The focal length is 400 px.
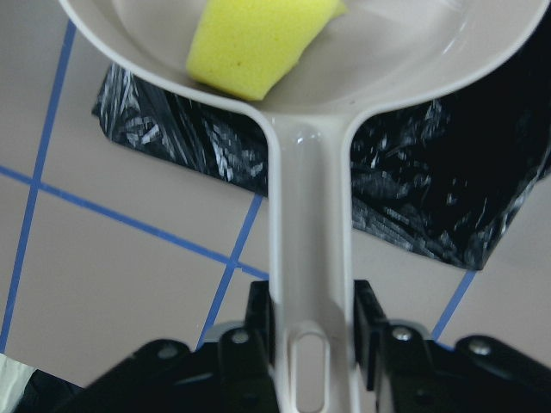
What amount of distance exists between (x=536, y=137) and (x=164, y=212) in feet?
1.157

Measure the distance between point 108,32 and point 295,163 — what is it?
9.4 cm

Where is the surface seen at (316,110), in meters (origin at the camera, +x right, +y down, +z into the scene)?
(0.014, -0.039, 0.166)

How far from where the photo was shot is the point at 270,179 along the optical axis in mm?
152

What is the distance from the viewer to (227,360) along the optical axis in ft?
0.320

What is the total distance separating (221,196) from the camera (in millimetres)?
426

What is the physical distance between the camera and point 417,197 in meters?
0.336

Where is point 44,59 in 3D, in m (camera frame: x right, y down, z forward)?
(-0.243, -0.149, 0.409)

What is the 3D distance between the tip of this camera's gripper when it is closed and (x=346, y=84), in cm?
10.6

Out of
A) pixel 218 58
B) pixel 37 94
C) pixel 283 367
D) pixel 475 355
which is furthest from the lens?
pixel 37 94

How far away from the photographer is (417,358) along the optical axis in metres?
0.097

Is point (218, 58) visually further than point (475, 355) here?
Yes

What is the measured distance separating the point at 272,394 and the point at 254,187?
0.264 meters

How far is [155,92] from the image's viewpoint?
324 mm

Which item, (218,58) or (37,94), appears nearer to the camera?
(218,58)

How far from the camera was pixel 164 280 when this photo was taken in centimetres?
45.5

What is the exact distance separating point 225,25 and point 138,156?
27.5 cm

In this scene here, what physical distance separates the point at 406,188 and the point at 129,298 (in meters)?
0.331

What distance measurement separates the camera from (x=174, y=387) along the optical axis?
0.322 ft

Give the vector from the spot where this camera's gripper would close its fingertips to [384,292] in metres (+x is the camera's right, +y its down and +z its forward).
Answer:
(0.098, 0.055, 0.275)

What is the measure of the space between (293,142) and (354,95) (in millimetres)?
57

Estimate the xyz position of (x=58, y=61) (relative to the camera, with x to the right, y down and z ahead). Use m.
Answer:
(-0.227, -0.147, 0.408)

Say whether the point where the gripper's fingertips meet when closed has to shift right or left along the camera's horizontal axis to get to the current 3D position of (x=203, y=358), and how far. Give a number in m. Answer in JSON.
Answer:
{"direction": "left", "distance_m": 0.033}

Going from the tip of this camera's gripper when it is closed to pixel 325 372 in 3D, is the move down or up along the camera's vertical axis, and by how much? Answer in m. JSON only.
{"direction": "down", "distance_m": 0.021}

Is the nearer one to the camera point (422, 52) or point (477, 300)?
point (422, 52)

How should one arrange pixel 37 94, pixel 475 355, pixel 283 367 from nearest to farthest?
1. pixel 475 355
2. pixel 283 367
3. pixel 37 94

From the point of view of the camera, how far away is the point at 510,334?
433 mm
